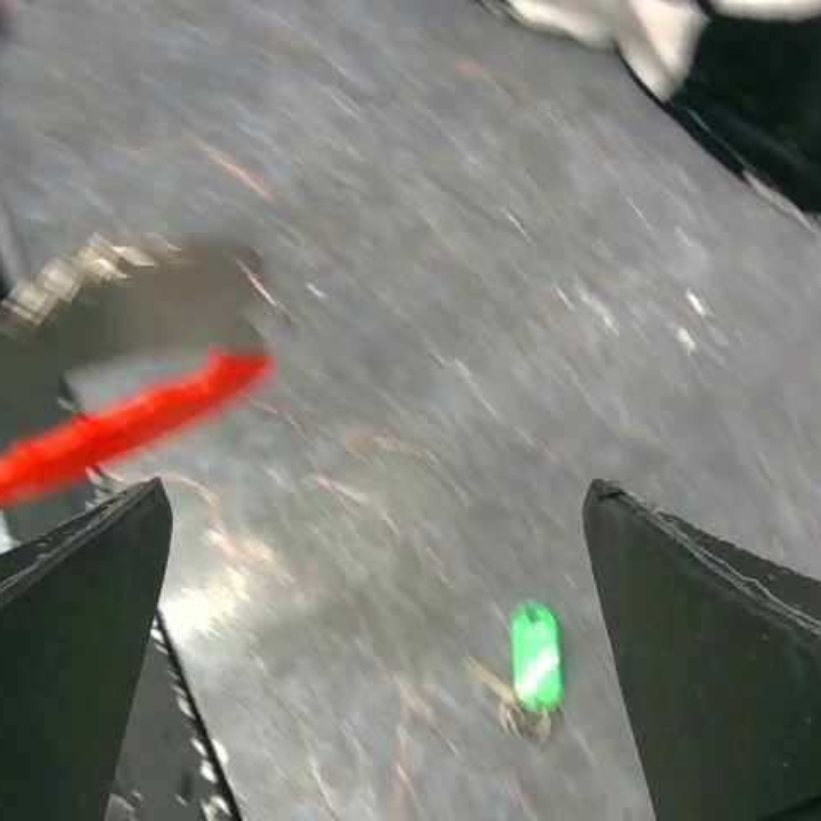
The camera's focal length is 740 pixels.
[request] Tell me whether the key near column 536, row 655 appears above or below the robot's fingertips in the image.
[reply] Below.
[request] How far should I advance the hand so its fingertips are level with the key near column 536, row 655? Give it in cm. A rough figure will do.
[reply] 6 centimetres.
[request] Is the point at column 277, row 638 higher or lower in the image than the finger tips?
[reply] Lower.
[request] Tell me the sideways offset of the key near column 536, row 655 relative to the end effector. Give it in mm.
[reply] Right 77 millimetres.
